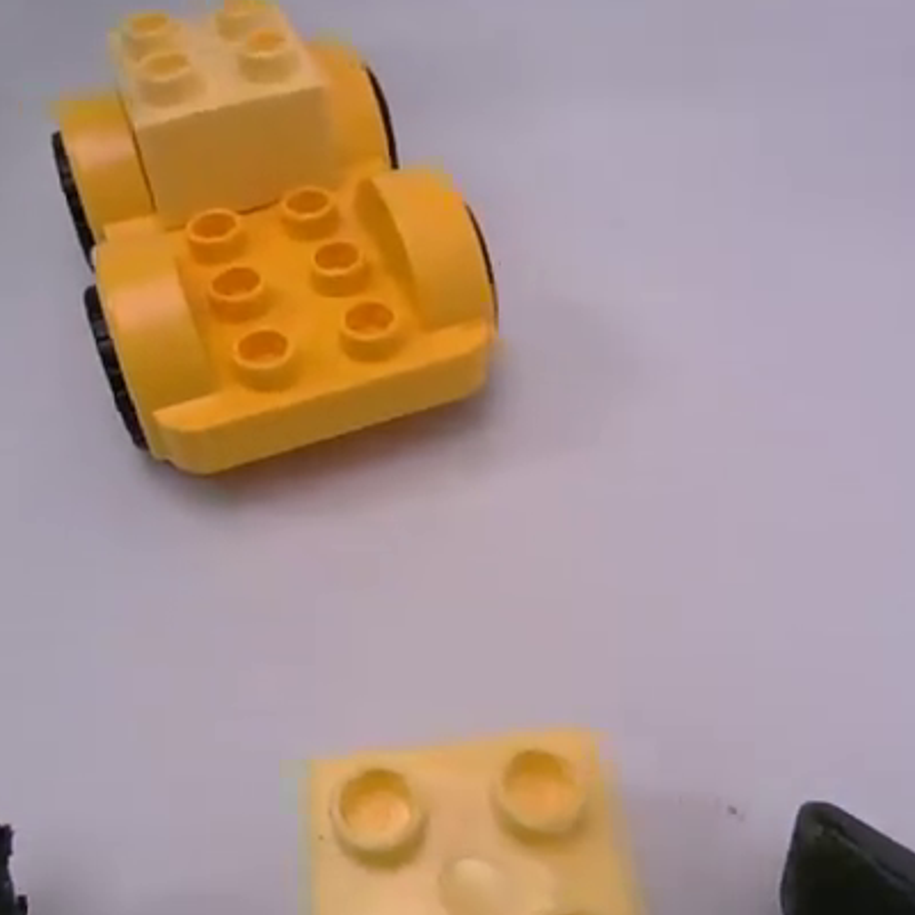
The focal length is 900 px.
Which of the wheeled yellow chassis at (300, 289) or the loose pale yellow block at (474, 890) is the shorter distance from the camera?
loose pale yellow block
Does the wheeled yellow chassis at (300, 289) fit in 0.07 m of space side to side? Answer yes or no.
yes
